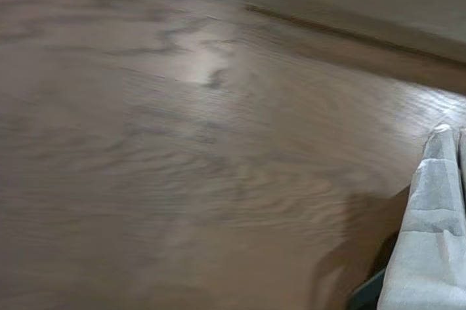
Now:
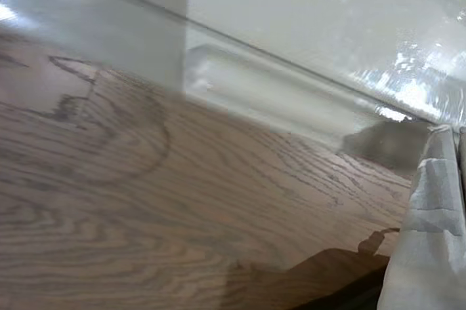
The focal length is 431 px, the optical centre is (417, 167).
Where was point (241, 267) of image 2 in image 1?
[356, 195]
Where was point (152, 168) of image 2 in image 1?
[281, 118]
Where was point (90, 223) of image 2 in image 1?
[243, 166]
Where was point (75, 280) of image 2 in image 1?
[238, 211]
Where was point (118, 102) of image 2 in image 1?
[252, 68]
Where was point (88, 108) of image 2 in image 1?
[232, 76]
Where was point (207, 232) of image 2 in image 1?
[327, 167]
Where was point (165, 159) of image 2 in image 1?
[289, 110]
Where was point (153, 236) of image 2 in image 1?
[288, 174]
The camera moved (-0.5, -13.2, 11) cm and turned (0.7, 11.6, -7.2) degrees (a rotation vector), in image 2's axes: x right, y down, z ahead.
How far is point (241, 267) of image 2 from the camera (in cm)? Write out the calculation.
In image 1: (356, 195)
Lens distortion: small
With the camera's turn undone = (356, 195) rotated by (-0.7, -11.6, 7.2) degrees = (260, 188)
Disparity in y = 188 − 267 = -79 px
Pixels from centre = 188 − 167 = 21 px
Depth = (focal length × move down − pixels from centre × move ahead) ÷ disparity = (431 × (-13.2) − 21 × 11) ÷ (-79) = (-5689.2 − 231) ÷ (-79) = -5920.2 ÷ (-79) = 74.9 cm
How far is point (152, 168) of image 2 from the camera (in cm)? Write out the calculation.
In image 1: (281, 118)
Lens distortion: small
With the camera's turn undone = (281, 118) rotated by (-0.7, -11.6, 7.2) degrees = (185, 95)
Disparity in y = 95 − 168 = -73 px
Pixels from centre = 95 − 167 = -72 px
Depth = (focal length × move down − pixels from centre × move ahead) ÷ disparity = (431 × (-13.2) − (-72) × 11) ÷ (-73) = (-5689.2 − (-792)) ÷ (-73) = -4897.2 ÷ (-73) = 67.1 cm
